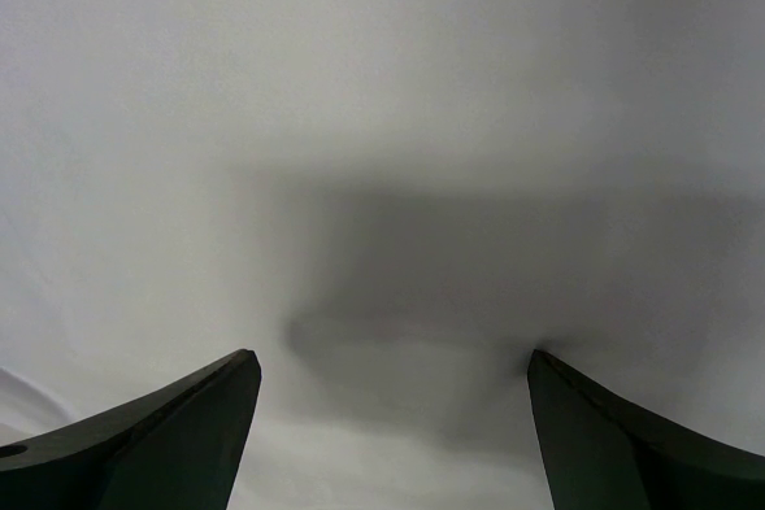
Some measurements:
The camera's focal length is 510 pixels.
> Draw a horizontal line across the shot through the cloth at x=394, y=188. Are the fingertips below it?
Yes.
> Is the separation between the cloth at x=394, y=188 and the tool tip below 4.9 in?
Yes.
